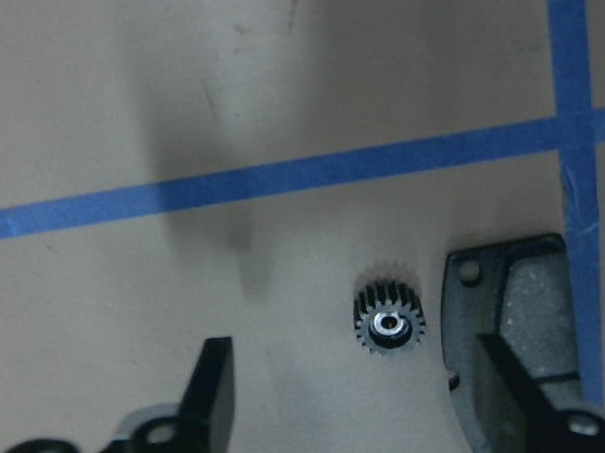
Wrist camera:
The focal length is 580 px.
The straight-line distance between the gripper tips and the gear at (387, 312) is 2 cm.
